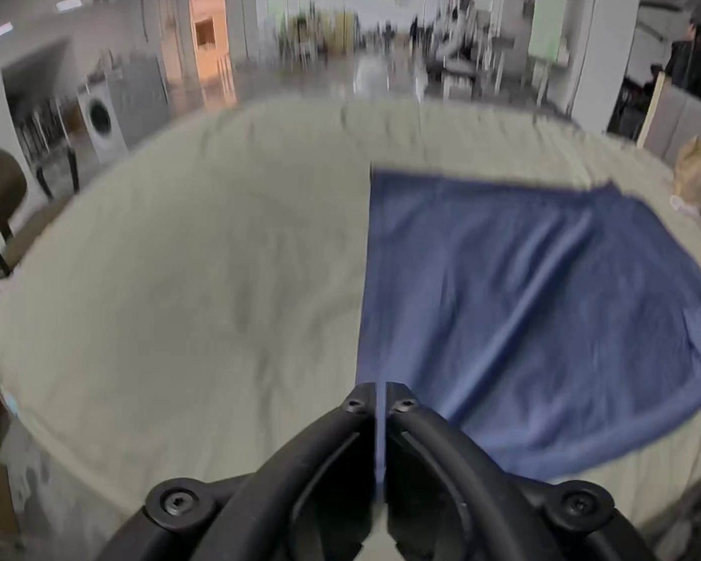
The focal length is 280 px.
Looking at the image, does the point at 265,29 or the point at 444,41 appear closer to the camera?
the point at 444,41

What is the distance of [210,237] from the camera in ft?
1.117

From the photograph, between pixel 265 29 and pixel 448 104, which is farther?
pixel 265 29

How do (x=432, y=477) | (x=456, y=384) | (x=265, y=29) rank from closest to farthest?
(x=432, y=477), (x=456, y=384), (x=265, y=29)

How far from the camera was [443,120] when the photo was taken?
0.638 meters

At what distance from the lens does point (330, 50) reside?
5033mm

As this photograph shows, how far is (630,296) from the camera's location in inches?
9.56

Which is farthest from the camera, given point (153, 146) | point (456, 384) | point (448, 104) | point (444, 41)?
point (444, 41)

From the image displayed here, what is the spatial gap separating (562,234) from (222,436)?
444 millimetres

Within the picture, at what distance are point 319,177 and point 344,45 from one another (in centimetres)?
674.3

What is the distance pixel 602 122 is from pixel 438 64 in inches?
87.01

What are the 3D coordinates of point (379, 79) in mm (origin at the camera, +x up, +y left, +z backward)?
(2802, -350, -3331)

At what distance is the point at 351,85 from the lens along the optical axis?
3.155 metres

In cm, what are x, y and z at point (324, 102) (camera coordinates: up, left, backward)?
(54.7, 9.2, -76.7)

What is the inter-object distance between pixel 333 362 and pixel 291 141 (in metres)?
0.485

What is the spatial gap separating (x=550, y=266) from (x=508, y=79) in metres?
5.335

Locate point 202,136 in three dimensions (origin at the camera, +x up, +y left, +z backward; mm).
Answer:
(365, 396, -624)

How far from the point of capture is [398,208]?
354 millimetres

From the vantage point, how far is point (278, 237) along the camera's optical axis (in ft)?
1.098

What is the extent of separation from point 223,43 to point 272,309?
7.452 m

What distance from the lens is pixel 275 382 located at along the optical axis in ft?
0.718

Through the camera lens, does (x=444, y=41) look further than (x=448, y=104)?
Yes

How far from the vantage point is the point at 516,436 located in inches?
6.89
